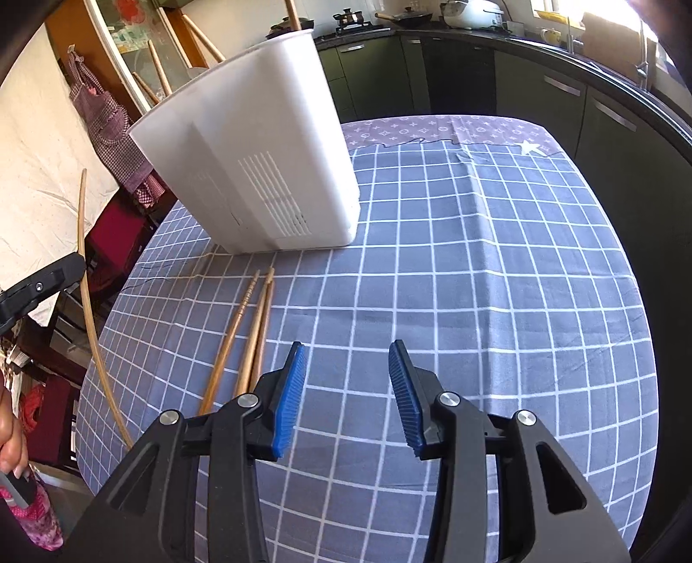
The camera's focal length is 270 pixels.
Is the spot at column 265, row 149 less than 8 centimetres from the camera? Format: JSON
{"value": false}

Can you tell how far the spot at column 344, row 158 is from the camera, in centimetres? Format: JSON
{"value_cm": 17.3}

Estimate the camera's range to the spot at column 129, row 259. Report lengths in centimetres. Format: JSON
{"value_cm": 100.7}

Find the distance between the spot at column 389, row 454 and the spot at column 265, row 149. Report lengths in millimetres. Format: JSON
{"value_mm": 185}

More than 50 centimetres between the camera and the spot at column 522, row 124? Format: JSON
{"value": false}

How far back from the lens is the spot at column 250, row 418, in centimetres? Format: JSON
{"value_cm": 7.1}

